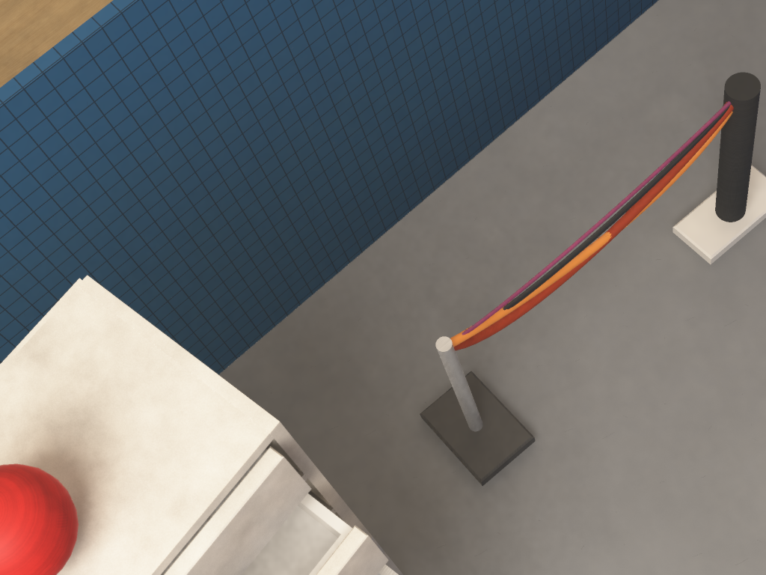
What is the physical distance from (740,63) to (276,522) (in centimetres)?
78.4

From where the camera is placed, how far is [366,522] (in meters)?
1.138

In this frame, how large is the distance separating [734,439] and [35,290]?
2.528ft

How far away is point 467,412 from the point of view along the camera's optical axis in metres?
1.095

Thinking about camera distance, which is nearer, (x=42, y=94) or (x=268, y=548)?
(x=268, y=548)

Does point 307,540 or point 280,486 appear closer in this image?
point 280,486

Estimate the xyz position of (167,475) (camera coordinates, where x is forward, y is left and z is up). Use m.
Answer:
(0.741, 0.135, -0.117)

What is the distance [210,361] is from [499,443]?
653mm

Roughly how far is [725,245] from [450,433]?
1.086 ft

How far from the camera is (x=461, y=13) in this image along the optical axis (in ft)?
5.025

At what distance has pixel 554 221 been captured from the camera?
4.078ft

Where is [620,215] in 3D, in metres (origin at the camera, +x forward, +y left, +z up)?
(1.024, -0.205, 0.062)

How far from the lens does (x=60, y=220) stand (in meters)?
1.294

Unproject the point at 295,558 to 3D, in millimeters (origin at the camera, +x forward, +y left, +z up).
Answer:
(867, 64, -198)

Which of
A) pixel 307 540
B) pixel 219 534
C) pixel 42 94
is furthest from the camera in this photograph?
pixel 42 94

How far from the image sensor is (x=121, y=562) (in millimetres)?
721

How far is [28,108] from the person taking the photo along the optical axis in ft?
3.816

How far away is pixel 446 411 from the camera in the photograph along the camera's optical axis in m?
1.156

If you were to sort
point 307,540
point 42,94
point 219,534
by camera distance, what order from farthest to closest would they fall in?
point 42,94 → point 307,540 → point 219,534

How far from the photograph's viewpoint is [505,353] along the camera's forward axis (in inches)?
46.75

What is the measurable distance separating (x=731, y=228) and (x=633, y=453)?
0.250m

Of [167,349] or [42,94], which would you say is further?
[42,94]

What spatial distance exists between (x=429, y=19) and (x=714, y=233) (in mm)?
502
